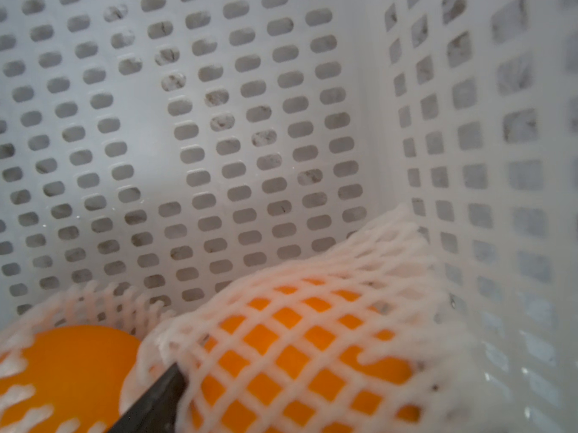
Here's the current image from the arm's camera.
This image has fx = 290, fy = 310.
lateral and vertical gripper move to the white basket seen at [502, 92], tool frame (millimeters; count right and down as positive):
[45, -82]
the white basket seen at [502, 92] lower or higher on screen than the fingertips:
higher
